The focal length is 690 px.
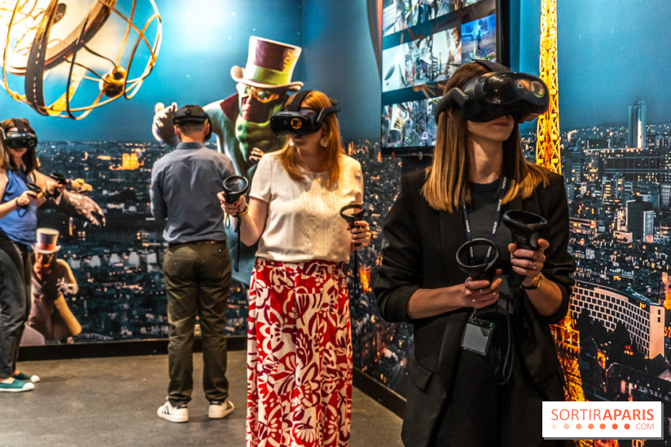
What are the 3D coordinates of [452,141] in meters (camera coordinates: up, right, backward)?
(0.19, 0.27, -1.59)

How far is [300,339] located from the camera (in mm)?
2697

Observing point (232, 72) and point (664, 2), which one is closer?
point (664, 2)

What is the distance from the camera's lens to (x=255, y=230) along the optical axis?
2686mm

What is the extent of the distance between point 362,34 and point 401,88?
1.01 m

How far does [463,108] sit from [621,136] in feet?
3.19

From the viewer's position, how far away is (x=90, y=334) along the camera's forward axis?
18.2 ft

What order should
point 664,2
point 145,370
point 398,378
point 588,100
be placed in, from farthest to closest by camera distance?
point 145,370
point 398,378
point 588,100
point 664,2

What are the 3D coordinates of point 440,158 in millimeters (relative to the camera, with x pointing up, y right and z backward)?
(149, 242, -1590)

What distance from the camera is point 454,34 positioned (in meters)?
3.11

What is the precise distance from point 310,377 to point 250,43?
147 inches

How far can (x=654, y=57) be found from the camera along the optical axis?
2.09 m

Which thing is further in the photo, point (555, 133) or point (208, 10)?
point (208, 10)

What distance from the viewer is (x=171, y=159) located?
4000mm

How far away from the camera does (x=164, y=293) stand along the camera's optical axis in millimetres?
5648

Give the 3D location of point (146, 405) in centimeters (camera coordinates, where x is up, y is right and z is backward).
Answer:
(-113, -117, -430)

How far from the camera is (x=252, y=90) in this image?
573cm

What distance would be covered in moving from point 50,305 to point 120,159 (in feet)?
4.20

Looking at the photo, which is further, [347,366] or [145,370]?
[145,370]

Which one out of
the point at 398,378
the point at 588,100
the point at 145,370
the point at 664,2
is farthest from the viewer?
the point at 145,370

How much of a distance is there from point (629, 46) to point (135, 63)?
4.25 metres

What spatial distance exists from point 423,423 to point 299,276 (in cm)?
124

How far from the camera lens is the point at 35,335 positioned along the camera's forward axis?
5441 mm
